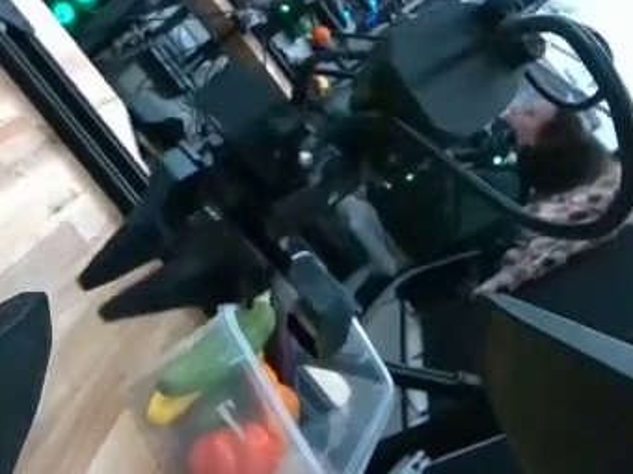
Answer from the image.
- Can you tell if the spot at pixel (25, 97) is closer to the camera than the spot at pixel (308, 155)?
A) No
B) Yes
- A
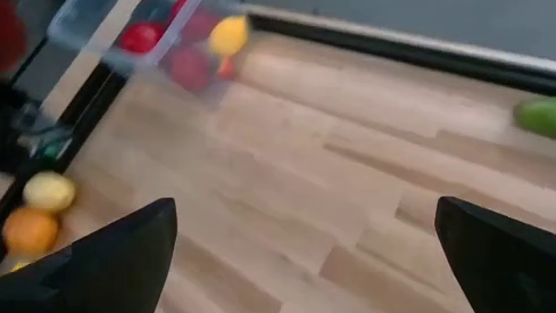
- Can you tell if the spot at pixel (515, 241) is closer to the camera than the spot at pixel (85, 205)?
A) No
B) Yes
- B
